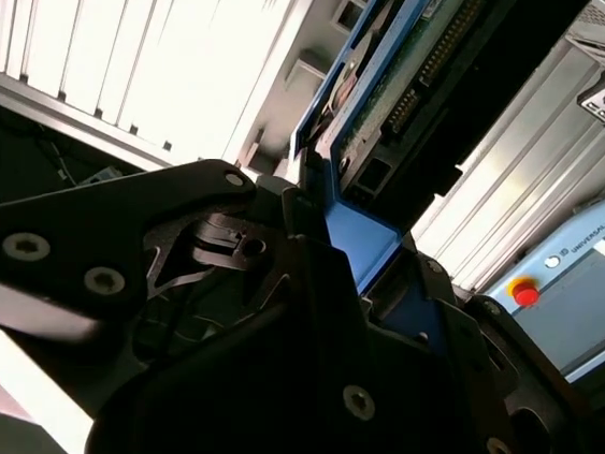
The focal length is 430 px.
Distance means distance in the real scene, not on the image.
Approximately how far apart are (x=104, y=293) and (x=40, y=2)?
1.520 ft

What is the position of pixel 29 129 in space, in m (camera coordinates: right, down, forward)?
(-0.835, -0.300, 1.313)

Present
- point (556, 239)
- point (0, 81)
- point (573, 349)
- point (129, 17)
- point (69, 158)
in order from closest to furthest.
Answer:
point (129, 17) → point (0, 81) → point (556, 239) → point (573, 349) → point (69, 158)

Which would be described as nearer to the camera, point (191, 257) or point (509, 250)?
point (191, 257)

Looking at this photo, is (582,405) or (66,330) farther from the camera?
(582,405)

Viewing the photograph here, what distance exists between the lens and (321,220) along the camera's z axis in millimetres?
113

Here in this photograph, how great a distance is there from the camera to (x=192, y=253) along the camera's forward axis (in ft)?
0.350

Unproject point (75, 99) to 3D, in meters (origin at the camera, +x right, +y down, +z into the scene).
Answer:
(-0.241, -0.136, 0.456)

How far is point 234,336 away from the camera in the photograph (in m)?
0.075

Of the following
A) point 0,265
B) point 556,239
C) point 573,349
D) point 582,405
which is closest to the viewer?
point 0,265

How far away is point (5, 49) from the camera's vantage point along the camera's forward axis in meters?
0.433

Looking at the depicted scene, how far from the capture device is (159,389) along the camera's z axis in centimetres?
6.1

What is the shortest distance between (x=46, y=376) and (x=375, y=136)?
10.1 cm

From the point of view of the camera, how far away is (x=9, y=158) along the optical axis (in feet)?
4.469

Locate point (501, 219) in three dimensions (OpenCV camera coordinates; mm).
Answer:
(244, -9, 512)

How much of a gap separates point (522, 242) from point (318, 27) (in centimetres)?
35.9

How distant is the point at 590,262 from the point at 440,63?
508 millimetres

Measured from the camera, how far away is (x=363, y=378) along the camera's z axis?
70 mm

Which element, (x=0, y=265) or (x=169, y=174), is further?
(x=169, y=174)

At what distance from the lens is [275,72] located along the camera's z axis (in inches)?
17.05

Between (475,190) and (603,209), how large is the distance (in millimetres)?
140

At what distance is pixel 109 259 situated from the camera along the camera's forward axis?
0.238 feet

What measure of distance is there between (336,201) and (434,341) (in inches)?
1.96
